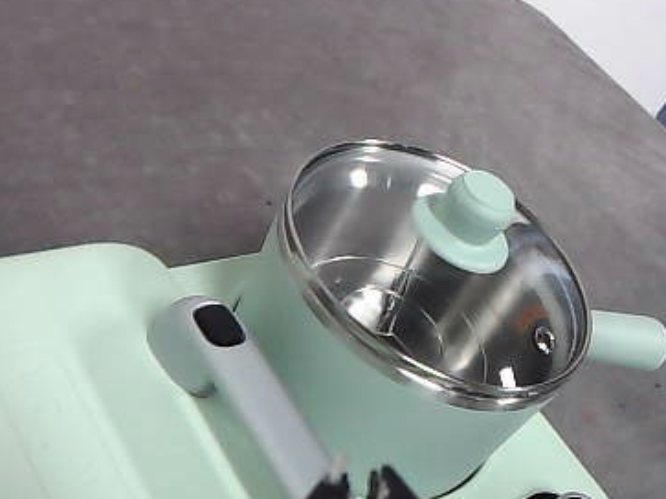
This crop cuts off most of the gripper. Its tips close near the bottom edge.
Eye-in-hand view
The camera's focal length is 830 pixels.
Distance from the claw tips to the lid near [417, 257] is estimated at 26.4 cm.
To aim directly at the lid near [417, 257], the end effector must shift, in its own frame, down.
